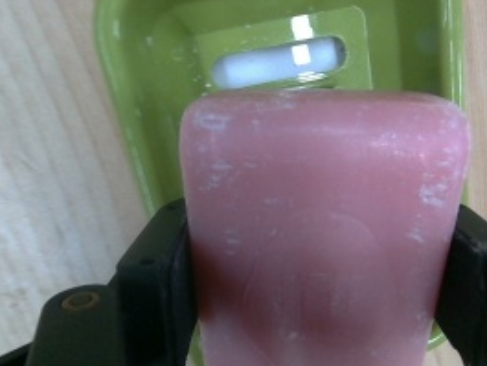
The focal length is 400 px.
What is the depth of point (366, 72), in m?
0.125
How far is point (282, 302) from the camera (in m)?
0.075
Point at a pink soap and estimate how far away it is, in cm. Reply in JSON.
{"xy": [324, 170], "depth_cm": 6.5}
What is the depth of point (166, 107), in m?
0.108
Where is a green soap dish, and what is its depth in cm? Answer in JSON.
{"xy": [169, 34], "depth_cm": 10.8}
